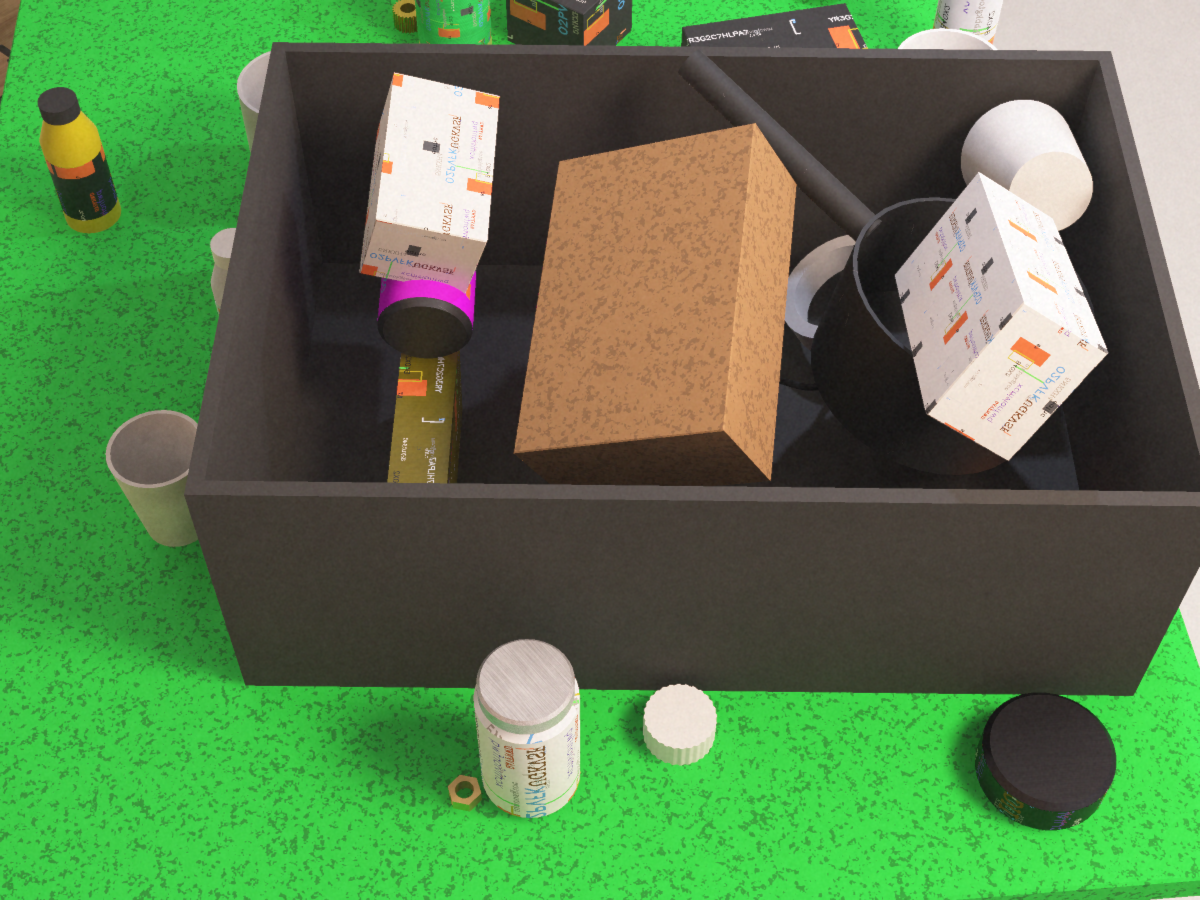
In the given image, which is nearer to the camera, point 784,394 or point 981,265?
point 981,265

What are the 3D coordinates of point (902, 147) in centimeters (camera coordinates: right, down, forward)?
(22.7, -22.7, 128.3)

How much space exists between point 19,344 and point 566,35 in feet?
1.77

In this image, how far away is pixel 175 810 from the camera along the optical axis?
1.10 m

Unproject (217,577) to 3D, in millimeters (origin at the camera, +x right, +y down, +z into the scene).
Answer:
(-235, 78, 1049)

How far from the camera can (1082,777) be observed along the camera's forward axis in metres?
1.08

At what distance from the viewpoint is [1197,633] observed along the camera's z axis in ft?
6.50

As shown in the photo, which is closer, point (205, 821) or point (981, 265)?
point (981, 265)

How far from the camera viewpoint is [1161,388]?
42.17 inches

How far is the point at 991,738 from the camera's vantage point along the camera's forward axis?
1.09 metres

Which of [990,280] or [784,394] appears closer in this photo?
[990,280]

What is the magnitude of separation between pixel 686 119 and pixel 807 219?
0.14 meters

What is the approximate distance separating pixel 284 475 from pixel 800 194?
44.9cm

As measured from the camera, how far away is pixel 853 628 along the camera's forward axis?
1.09 metres

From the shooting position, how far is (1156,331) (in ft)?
3.55

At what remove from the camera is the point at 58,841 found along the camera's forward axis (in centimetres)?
108.6

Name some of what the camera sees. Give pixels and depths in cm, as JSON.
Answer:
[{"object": "cup", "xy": [156, 461], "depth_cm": 121.9}, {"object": "box", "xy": [430, 183], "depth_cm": 113.6}]

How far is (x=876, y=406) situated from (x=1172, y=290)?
19.9 cm
